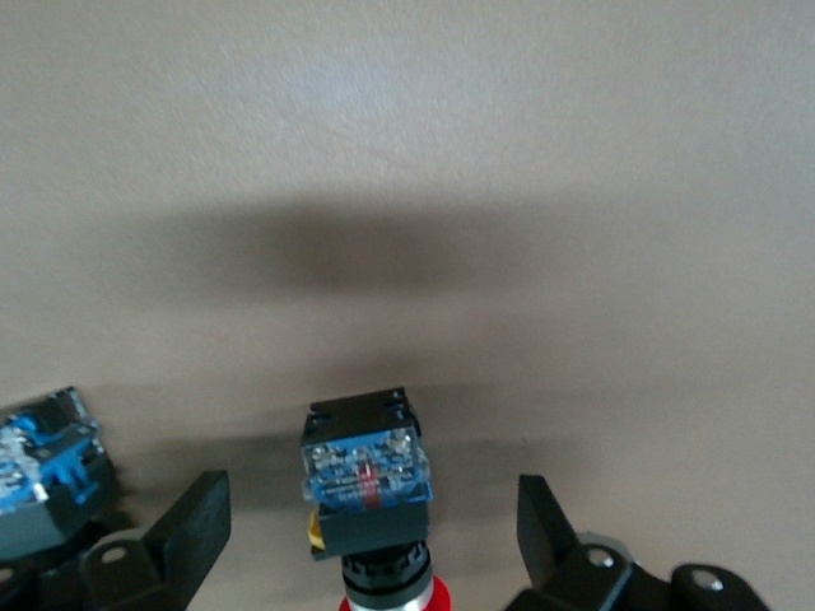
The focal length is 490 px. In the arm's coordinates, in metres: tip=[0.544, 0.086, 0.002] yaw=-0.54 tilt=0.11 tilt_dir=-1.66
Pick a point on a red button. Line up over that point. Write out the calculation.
Red button: at (369, 490)
Spot straight below the gripper: (378, 486)
Gap right in the picture ≈ -0.003 m
Gap up in the picture ≈ 0.012 m
Picture right, in the arm's axes = (cos(yaw), sin(yaw)) = (cos(-0.54), sin(-0.54)) = (0.858, -0.514)
Picture up, in the arm's axes = (-sin(yaw), cos(yaw)) = (0.514, 0.858)
Move = gap right × picture right + gap up × picture up = -0.003 × (0.858, -0.514) + 0.012 × (0.514, 0.858) = (0.004, 0.012) m
New position = tip + move = (0.544, 0.086) + (0.004, 0.012) = (0.548, 0.098) m
Length of the move = √(0.004² + 0.012²) = 0.013 m
Lined up before moving (within 0.02 m)? 0.013 < 0.02, so yes
